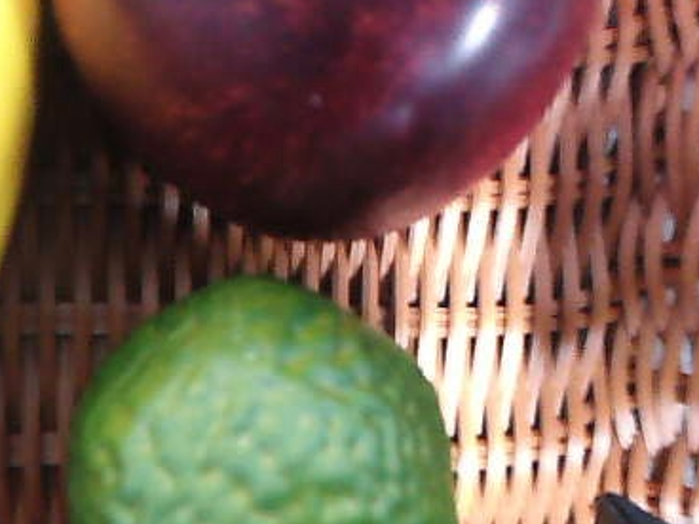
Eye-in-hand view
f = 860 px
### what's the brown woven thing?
a wicker basket

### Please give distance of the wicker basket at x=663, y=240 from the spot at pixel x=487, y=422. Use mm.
44mm

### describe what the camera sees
A close-up of a bumpy green fruit and a shiny dark red one on woven wicker, with a bit of something yellow at the left edge.

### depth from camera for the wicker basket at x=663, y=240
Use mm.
152mm

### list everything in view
A green avocado-like fruit, a glossy dark red fruit, part of a yellow object, a wicker basket and a bit of something black in the bottom right corner.

